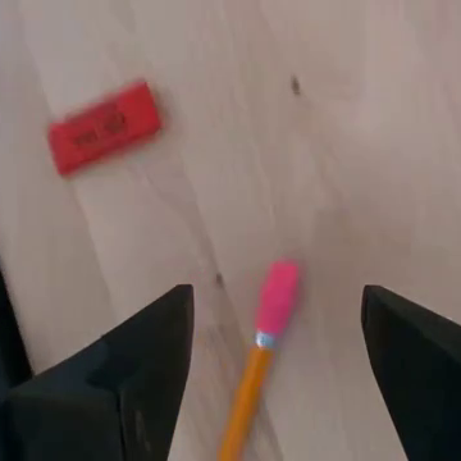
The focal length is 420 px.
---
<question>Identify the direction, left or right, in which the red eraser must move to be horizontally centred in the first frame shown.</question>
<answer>Right.</answer>
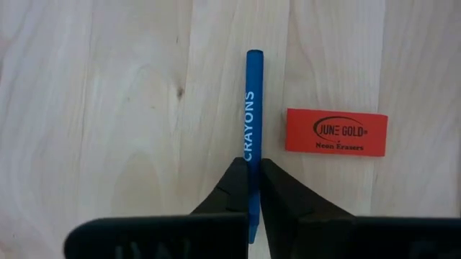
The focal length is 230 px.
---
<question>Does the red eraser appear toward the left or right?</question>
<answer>Right.</answer>
